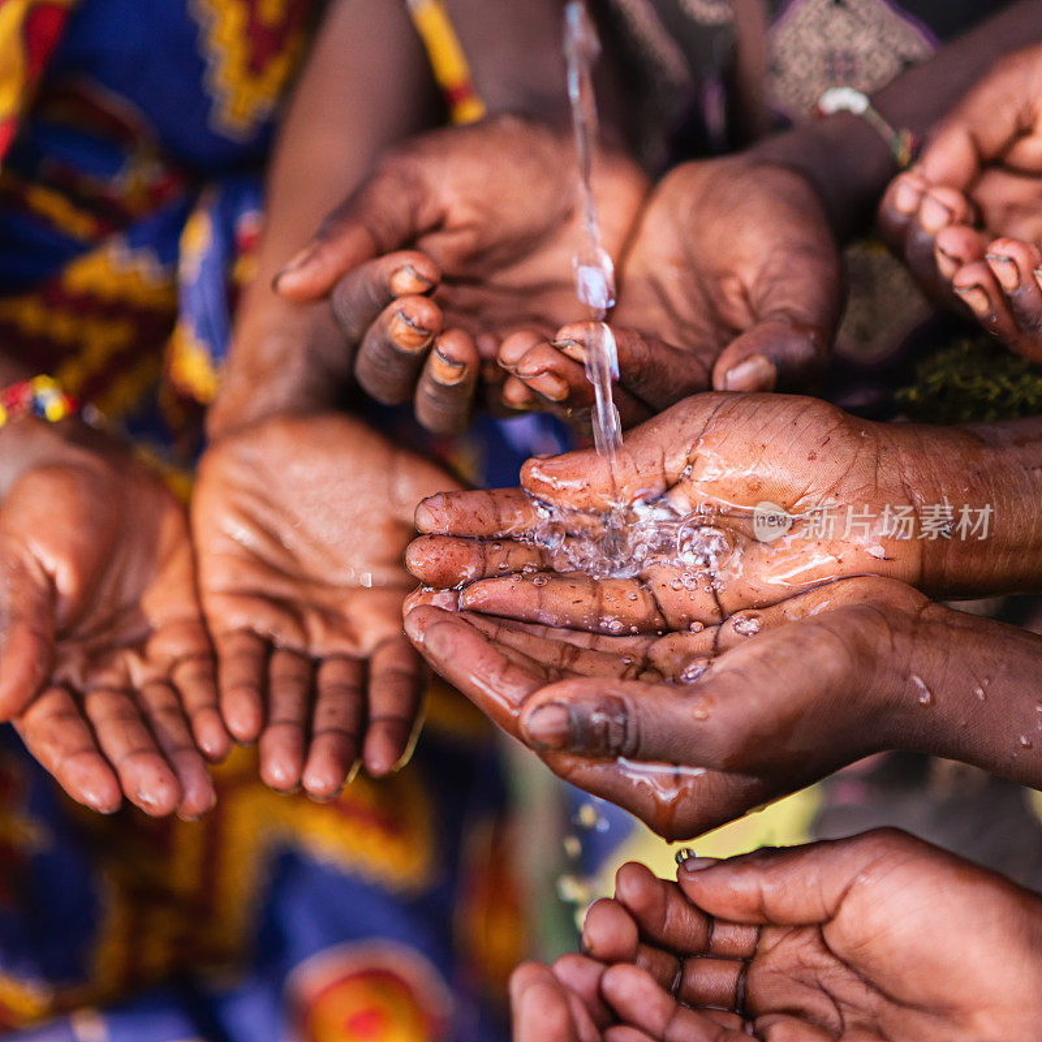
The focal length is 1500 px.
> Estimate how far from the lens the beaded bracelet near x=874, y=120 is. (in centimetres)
52.1
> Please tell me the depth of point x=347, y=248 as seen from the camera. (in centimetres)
44.4
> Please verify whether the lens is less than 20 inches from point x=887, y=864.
yep
